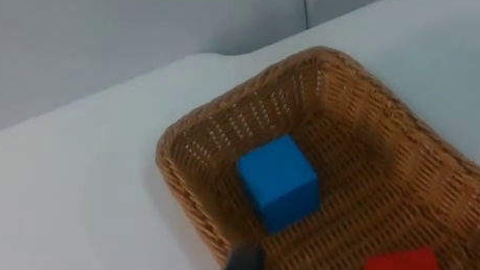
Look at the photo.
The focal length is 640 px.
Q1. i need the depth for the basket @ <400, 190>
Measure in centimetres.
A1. 53.8 cm

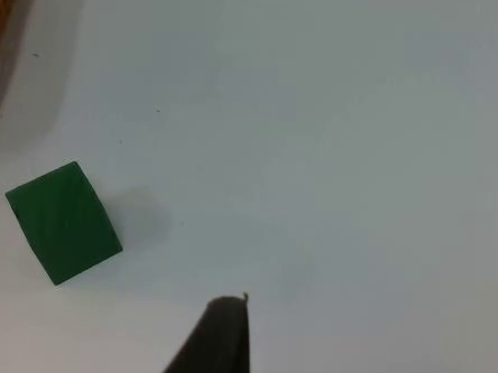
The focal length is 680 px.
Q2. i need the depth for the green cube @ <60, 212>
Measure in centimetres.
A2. 42.9 cm

